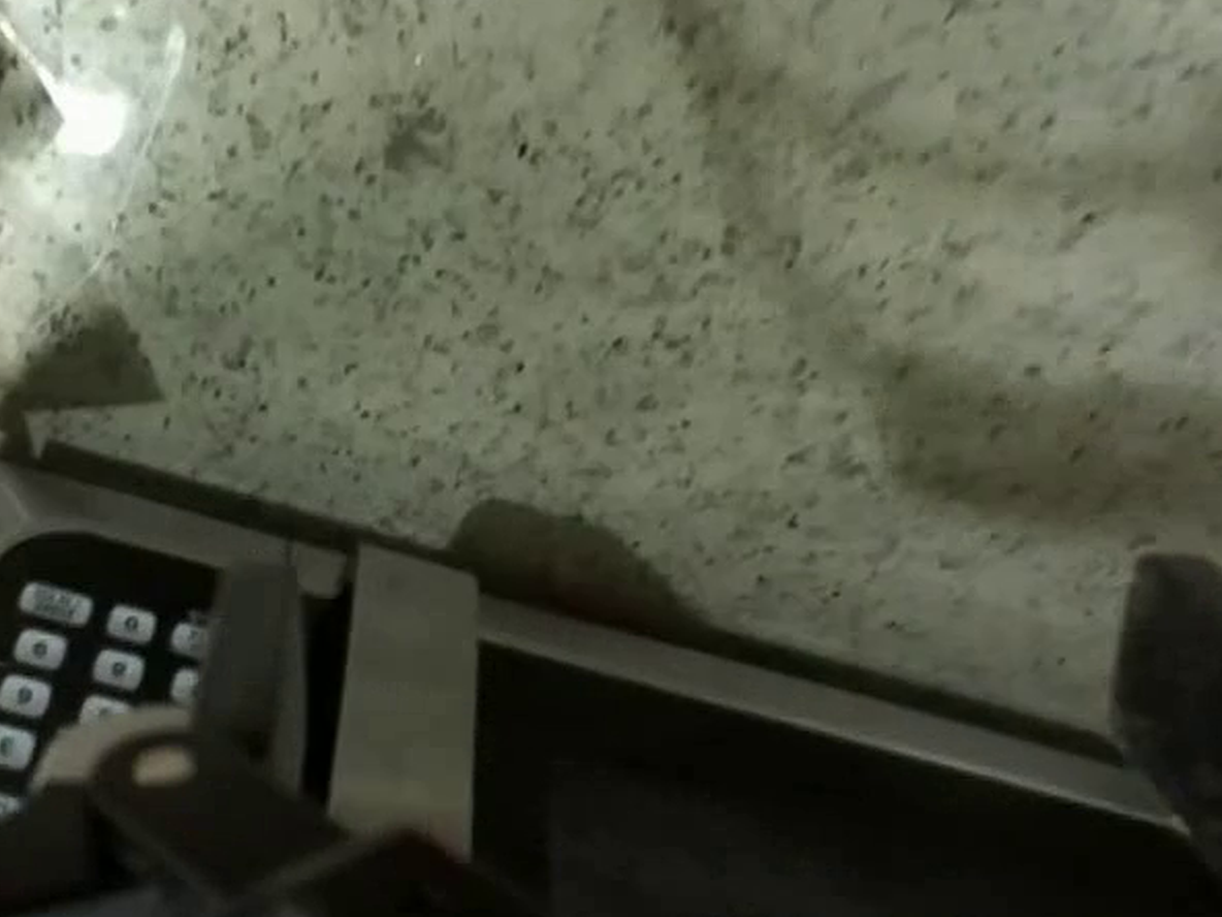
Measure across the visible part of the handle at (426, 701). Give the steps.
Physical span ≈ 3.1 cm
Opposite edges: (340, 691), (476, 707)
Span in the image = √((476 - 340)² + (707 - 691)²) = 137 px
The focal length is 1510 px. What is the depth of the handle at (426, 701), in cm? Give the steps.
Depth = focal length × physical span / span in the image = 1510 × 3.1 / 137 = 34.2 cm
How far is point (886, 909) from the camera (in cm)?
39.0
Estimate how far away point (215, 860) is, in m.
0.10
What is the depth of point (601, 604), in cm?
46.9
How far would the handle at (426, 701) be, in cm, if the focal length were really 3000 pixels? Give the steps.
Depth = focal length × physical span / span in the image = 3000 × 3.1 / 137 = 67.9 cm
